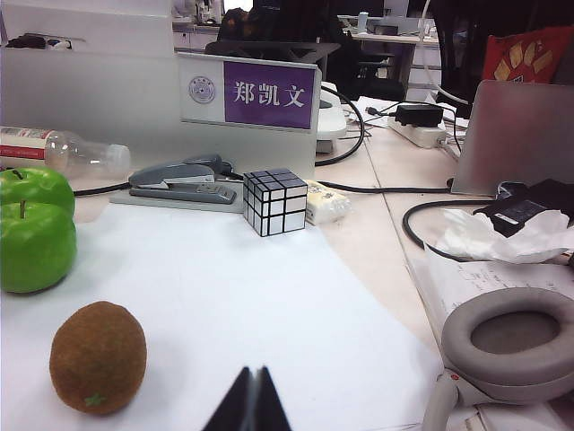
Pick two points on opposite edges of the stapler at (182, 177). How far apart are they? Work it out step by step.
Physical size ≈ 5.1 cm
Edges: (181, 199), (184, 160)
Size in pixels = √((184 - 181)² + (199 - 160)²) = 39 px
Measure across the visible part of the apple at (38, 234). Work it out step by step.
Physical size ≈ 7.6 cm
Edges: (38, 202), (38, 289)
Size in pixels = 289 - 202 = 87 px
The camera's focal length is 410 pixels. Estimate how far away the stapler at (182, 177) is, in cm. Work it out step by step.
Depth = focal length · physical size / size in pixels = 410 · 5.1 / 39 = 53.6 cm
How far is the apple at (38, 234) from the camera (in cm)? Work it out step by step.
Depth = focal length · physical size / size in pixels = 410 · 7.6 / 87 = 35.8 cm
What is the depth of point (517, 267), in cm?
43.4
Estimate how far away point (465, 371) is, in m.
0.266
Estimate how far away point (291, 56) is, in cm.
75.5
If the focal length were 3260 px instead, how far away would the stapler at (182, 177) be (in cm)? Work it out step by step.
Depth = focal length · physical size / size in pixels = 3260 · 5.1 / 39 = 426.3 cm
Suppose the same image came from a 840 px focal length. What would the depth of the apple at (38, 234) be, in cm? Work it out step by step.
Depth = focal length · physical size / size in pixels = 840 · 7.6 / 87 = 73.4 cm
